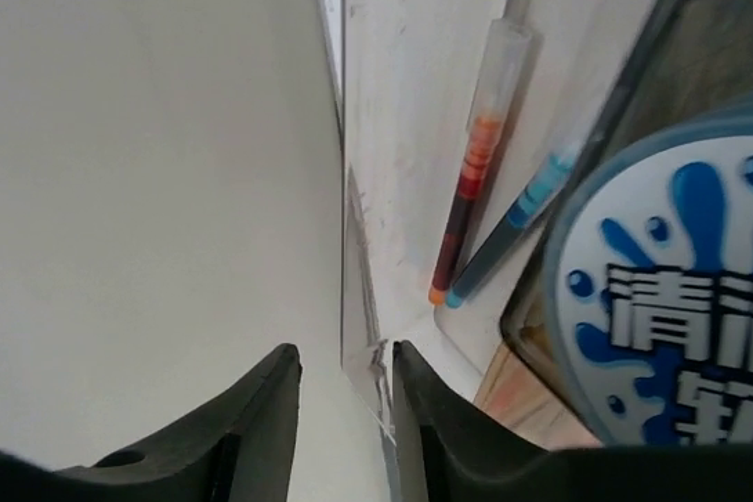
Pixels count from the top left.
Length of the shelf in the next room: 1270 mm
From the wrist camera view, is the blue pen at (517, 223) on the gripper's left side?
no
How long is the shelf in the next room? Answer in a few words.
1270 mm
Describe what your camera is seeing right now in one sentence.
My dark gripper fingers are in front of a plain pale surface, with two slim clear tubes with coloured contents, one orange-red and one blue, lying beside a dark-edged object that has a round blue-and-white label with Chinese characters.
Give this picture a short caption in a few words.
Two coloured tubes beside a round label
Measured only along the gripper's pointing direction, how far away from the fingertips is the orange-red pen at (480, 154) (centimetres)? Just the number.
7.9
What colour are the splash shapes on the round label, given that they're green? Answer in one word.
Blue
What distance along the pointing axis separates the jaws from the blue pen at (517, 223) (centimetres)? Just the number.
6.3
